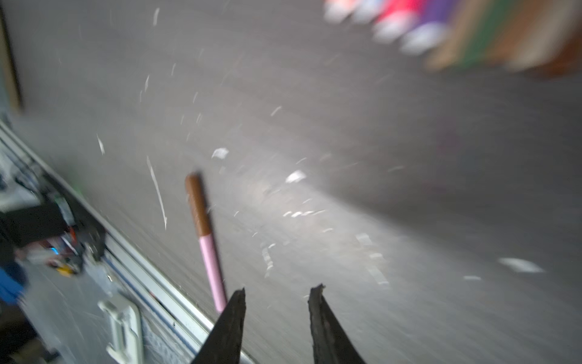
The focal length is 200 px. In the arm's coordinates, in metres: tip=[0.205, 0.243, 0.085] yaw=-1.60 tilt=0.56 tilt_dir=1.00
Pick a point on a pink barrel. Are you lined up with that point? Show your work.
Pink barrel: pixel (212, 267)
Going straight down, the gripper lands at: (322, 236)
Error right in the picture: about -0.107 m
Error up in the picture: about -0.049 m
Picture right, in the arm's axes = (cos(yaw), sin(yaw)) = (cos(-1.60), sin(-1.60)) = (-0.029, -1.000)
Picture up, in the arm's axes = (-sin(yaw), cos(yaw)) = (1.000, -0.029)
Move = error right * picture right + error up * picture up = -0.107 * (-0.029, -1.000) + (-0.049) * (1.000, -0.029) = (-0.046, 0.108) m
Target = tip + move = (0.205, 0.243) + (-0.046, 0.108) = (0.159, 0.351) m
Length of the move = sqrt((-0.046)^2 + 0.108^2) = 0.117 m
Lined up (within 0.02 m)? 0.117 >= 0.02, so no
